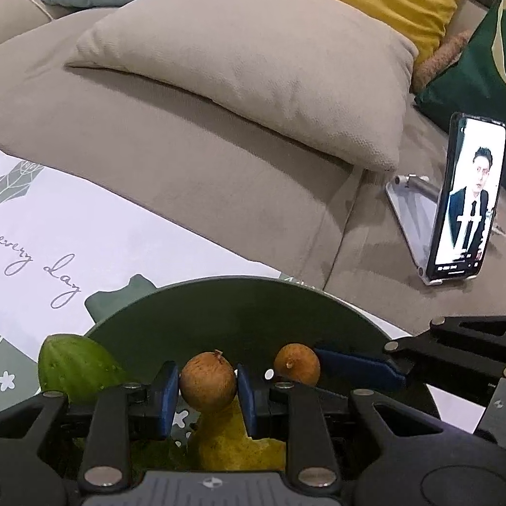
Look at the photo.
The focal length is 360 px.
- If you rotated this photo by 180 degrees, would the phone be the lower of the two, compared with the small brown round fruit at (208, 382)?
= yes
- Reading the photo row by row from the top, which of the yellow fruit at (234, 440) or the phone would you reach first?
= the phone
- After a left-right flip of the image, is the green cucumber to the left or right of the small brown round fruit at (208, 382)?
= right
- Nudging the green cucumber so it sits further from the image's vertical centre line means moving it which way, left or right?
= left
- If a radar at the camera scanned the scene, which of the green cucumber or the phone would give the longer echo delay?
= the phone
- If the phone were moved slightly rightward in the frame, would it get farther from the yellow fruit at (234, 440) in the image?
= yes
